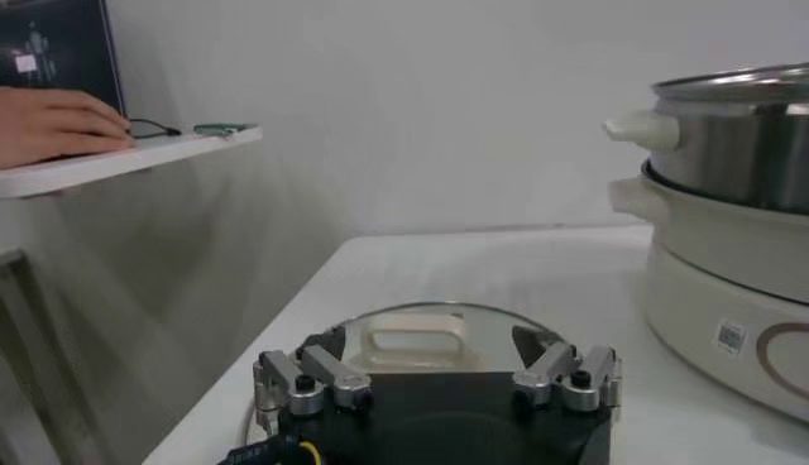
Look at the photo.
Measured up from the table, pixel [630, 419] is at 0.0 centimeters.
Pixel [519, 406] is 14.0 centimeters above the table.
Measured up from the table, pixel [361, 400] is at 14.6 centimeters.
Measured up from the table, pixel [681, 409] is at 0.0 centimeters.
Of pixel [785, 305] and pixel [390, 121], pixel [785, 305] is lower.
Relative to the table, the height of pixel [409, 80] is 24.6 centimeters.
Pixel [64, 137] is 22.7 centimeters above the table.
